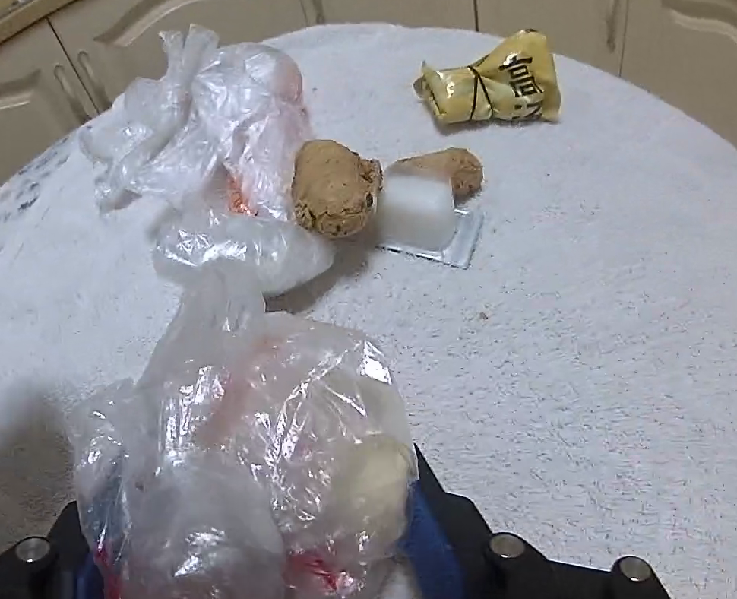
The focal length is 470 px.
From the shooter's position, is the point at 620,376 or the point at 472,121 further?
the point at 472,121

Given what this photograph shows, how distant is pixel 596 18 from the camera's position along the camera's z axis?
2.209 ft

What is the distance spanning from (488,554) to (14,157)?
894 millimetres

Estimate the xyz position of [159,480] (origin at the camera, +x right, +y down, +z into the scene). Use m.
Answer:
(-0.040, 0.036, 0.082)

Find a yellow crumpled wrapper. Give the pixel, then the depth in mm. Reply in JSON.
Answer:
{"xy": [496, 83], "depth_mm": 208}

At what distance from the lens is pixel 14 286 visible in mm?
184

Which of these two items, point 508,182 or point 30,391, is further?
point 508,182

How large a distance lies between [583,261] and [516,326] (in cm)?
4.2

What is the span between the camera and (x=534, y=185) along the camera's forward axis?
187 millimetres

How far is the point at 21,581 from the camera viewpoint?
5.2 cm

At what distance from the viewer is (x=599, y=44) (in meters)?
0.707

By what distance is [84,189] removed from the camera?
0.225 metres

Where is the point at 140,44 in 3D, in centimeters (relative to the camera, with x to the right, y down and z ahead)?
(-35.4, -44.2, 63.8)

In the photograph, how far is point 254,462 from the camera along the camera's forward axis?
9.0 cm

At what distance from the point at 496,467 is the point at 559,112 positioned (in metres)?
0.187

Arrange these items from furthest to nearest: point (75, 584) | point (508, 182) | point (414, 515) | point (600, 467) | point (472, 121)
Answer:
1. point (472, 121)
2. point (508, 182)
3. point (600, 467)
4. point (414, 515)
5. point (75, 584)

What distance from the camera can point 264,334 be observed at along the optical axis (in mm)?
110

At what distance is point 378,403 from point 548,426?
55 mm
